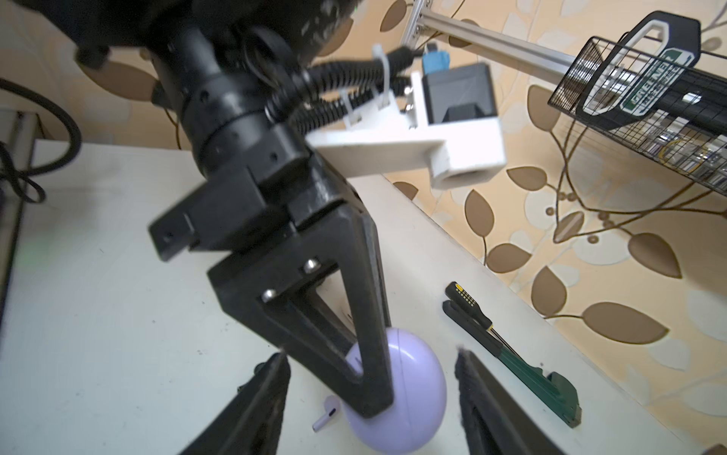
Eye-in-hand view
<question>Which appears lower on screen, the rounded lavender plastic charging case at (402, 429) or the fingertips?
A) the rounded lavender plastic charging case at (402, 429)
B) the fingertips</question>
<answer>A</answer>
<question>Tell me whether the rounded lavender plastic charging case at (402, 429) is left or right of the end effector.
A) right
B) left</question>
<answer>A</answer>
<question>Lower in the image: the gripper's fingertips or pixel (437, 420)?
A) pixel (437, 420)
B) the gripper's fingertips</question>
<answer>A</answer>
